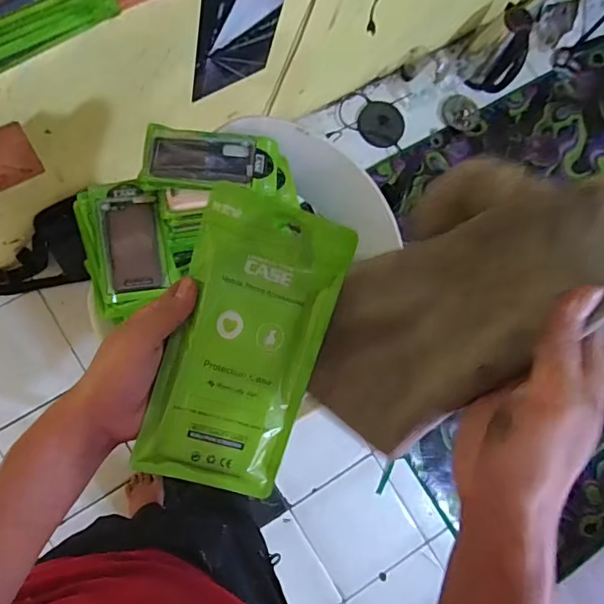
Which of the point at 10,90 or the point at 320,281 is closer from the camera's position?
the point at 320,281

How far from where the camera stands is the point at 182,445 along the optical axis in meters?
0.346

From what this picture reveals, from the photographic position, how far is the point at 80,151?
1085 millimetres

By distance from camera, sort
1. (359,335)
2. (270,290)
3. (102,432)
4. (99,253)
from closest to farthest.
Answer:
(102,432) → (270,290) → (359,335) → (99,253)

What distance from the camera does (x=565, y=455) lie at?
0.836 feet

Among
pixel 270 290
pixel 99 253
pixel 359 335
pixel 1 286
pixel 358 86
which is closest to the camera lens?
pixel 270 290

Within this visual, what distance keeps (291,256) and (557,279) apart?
0.160 metres

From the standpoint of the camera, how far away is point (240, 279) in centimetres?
35.7

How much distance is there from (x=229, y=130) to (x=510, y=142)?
4.178 ft

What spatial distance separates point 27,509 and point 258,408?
0.174 meters

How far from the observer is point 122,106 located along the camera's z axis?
3.455ft

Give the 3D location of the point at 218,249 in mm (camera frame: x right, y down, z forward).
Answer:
(-60, -34, 350)

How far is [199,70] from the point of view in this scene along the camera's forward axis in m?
1.117

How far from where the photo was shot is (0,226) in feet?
3.657

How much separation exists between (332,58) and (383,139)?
0.351 m

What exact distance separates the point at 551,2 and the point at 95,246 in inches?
68.48

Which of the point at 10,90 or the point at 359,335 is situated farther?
the point at 10,90

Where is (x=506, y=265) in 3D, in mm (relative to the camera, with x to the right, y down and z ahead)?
(110, -17, 312)

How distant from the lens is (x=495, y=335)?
0.307 m

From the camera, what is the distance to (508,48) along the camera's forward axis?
173.1 centimetres

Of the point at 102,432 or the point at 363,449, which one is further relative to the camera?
the point at 363,449

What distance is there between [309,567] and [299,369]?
118.1 cm

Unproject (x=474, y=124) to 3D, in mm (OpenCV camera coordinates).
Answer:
(519, -540, 1808)
